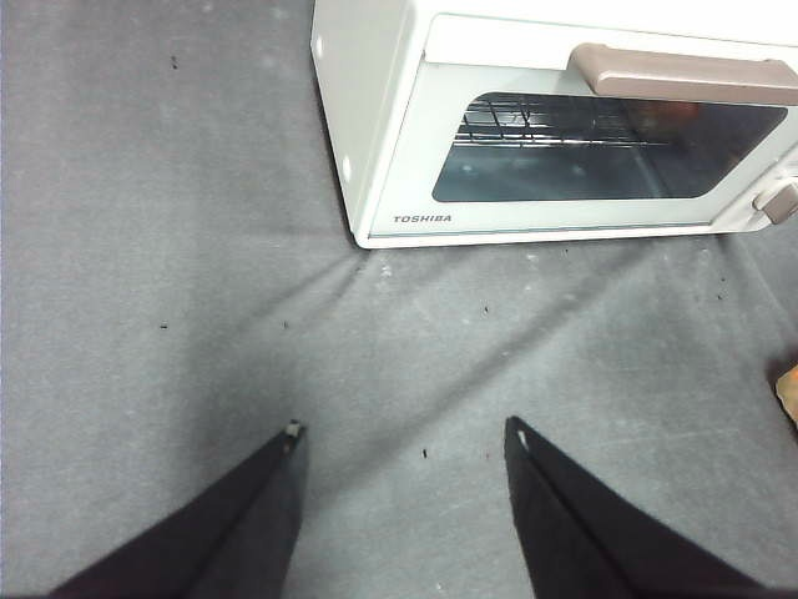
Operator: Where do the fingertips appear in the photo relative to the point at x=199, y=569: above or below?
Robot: above
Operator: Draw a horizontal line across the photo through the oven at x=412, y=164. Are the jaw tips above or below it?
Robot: below
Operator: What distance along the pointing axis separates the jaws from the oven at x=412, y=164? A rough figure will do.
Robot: ~0.23 meters
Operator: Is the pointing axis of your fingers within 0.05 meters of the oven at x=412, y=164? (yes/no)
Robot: yes
